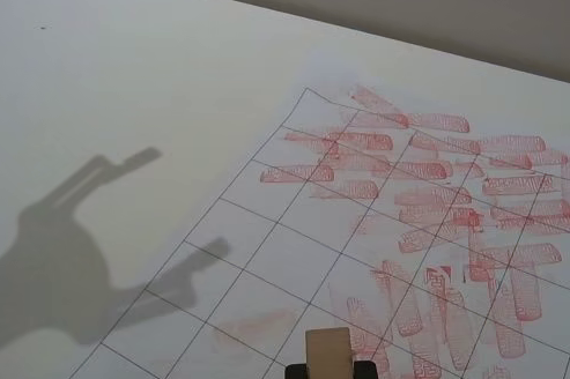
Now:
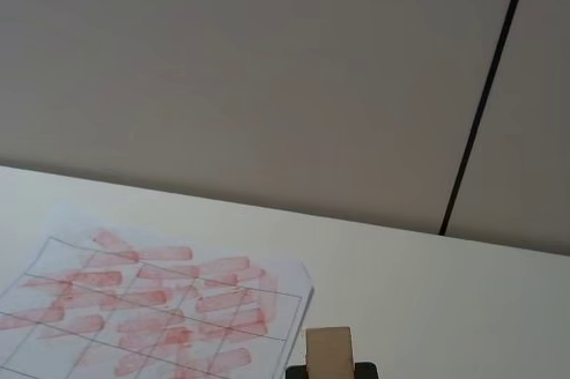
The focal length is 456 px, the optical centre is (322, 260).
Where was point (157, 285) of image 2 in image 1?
[434, 158]
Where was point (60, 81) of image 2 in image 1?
out of view
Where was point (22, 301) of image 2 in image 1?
[286, 154]
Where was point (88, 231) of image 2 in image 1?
[346, 87]
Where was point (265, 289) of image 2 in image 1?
[568, 178]
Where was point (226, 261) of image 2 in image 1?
[514, 139]
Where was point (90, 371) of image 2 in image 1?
[372, 242]
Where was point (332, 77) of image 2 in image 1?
out of view
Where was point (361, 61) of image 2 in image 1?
out of view
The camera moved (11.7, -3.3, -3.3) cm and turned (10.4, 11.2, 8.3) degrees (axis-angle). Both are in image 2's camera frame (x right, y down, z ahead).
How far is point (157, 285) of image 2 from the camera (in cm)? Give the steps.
In image 1: (434, 158)
Lens distortion: small
With the camera's turn undone = (434, 158) rotated by (-10.4, -11.2, -8.3) degrees = (332, 236)
Disparity in x = 332 - 157 = 175 px
Pixels from centre = 332 - 322 = 10 px
Depth = (focal length * move right - pixels from centre * move ahead) / disparity = (456 * 11.7 - 10 * (-3.3)) / 175 = (5335.2 - (-33)) / 175 = 5368.2 / 175 = 30.7 cm
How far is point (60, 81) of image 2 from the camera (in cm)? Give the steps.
In image 1: out of view, so can't triangulate
Estimated depth ~ 36.3 cm
